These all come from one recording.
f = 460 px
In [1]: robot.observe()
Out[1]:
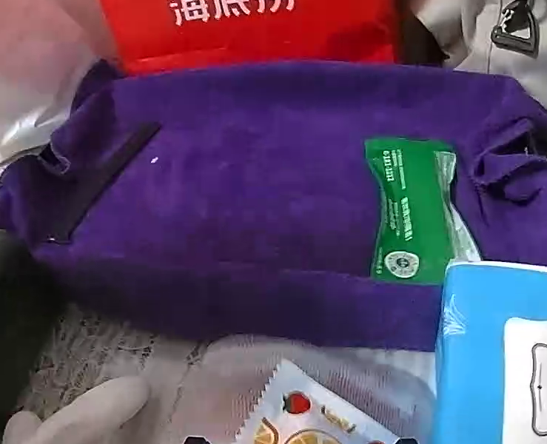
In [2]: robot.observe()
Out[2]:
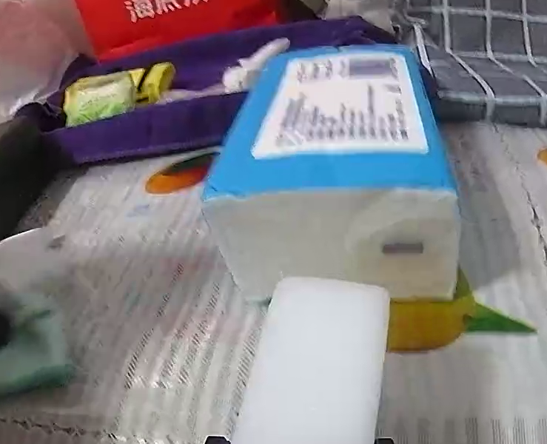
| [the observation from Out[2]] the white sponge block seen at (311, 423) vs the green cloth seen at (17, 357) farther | the green cloth |
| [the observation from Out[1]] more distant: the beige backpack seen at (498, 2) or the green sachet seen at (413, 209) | the beige backpack |
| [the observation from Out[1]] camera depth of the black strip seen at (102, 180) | 31.6 centimeters |
